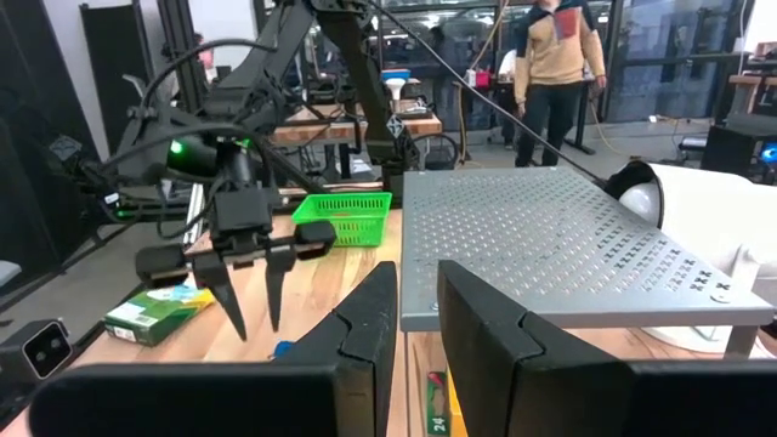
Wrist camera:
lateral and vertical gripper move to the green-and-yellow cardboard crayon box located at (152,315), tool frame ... left: 0.27 m and down: 0.20 m
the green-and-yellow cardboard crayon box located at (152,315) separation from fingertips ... 0.44 m
